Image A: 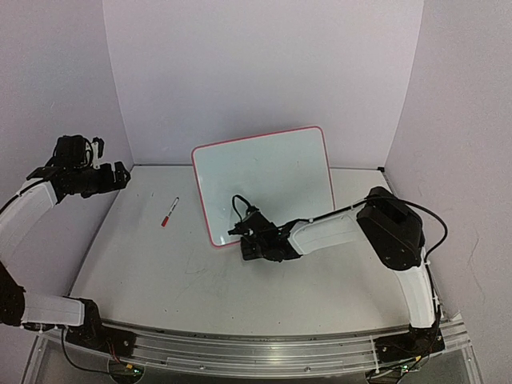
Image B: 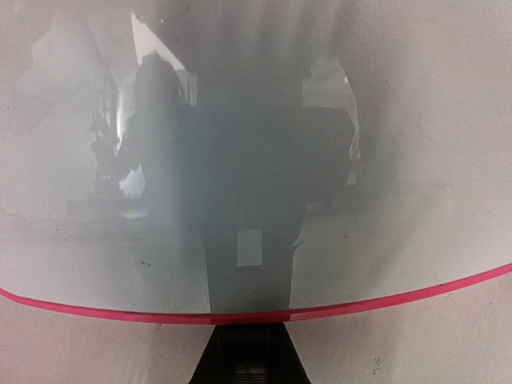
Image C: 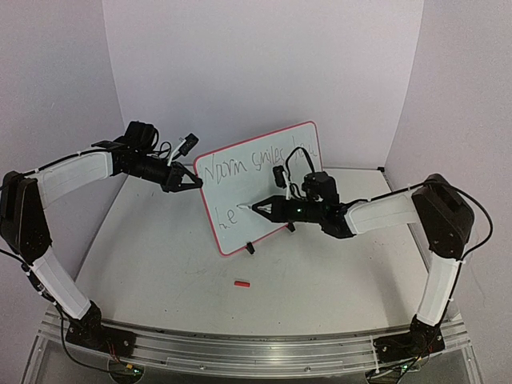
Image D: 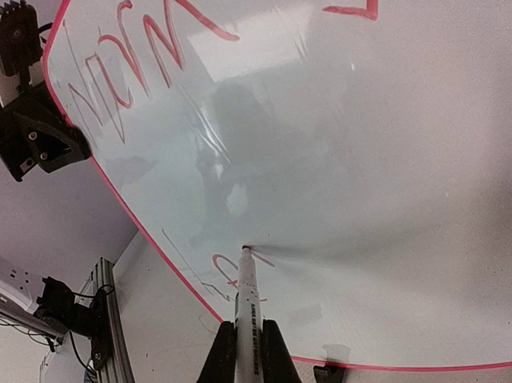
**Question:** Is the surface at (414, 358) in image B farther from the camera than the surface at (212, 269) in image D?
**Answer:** No.

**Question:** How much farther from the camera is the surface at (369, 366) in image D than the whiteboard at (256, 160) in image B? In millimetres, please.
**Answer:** 87 millimetres.

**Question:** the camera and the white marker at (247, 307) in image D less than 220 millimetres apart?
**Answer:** Yes.

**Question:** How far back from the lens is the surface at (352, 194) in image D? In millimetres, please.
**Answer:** 95 millimetres.

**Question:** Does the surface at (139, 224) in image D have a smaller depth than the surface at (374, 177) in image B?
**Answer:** No.

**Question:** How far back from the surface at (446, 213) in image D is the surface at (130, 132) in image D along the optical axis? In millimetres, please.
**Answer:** 54 millimetres.

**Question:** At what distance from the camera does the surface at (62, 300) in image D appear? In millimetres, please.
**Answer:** 406 millimetres.

